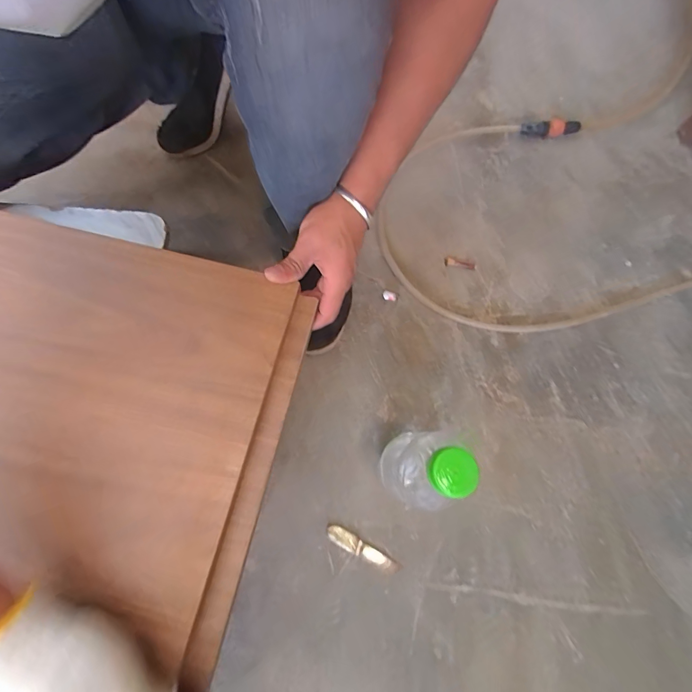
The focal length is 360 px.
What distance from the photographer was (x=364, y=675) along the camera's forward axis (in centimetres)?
44.2

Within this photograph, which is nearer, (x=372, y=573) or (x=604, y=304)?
(x=372, y=573)

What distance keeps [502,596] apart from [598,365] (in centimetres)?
34.8

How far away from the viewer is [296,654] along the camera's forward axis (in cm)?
44.8

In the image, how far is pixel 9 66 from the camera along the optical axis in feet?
1.238

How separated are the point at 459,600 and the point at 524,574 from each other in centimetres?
9.1

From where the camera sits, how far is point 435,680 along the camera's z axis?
0.444 m

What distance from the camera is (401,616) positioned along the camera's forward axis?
46.2 cm

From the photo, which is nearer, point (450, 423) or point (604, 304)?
point (450, 423)

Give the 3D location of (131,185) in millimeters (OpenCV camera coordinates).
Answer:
(-367, -275, 610)

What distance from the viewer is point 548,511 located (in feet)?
1.646

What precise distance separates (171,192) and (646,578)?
894mm

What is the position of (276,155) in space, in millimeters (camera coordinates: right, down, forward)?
(-61, -170, 317)

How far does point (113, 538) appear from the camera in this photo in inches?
11.58

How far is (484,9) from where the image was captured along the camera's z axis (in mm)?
303

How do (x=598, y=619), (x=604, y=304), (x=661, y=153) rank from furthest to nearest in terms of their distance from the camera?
(x=661, y=153) > (x=604, y=304) > (x=598, y=619)

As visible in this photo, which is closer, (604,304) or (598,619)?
(598,619)

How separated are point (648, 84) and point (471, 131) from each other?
0.374 m

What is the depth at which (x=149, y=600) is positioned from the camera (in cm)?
28.1

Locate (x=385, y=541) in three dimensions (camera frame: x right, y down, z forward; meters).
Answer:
(0.051, 0.254, 0.486)

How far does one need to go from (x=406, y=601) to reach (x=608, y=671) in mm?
244

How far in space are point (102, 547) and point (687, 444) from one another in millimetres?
711

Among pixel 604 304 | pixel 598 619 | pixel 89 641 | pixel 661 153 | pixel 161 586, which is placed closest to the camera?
pixel 89 641
